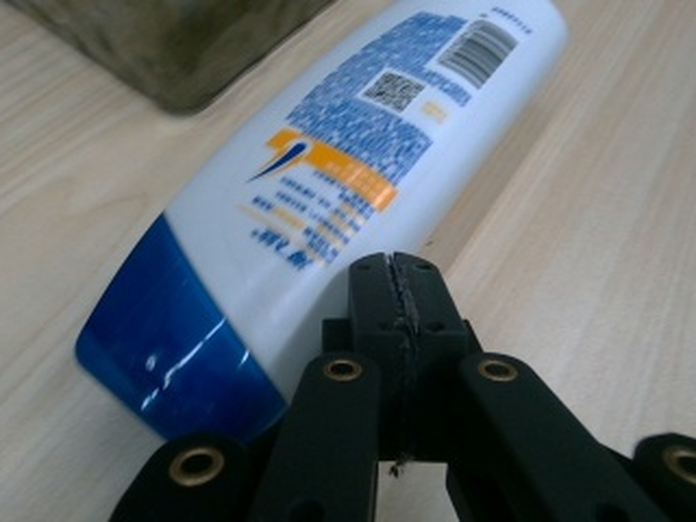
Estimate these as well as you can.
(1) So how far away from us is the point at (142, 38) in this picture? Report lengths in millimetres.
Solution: 131 millimetres
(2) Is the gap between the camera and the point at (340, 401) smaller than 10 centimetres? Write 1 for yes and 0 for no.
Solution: 1
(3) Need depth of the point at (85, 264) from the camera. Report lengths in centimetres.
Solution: 13.2 centimetres
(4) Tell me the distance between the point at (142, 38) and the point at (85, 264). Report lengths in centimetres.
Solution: 6.5 centimetres
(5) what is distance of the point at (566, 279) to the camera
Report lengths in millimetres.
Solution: 147 millimetres
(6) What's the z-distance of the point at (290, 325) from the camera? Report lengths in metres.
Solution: 0.090 metres
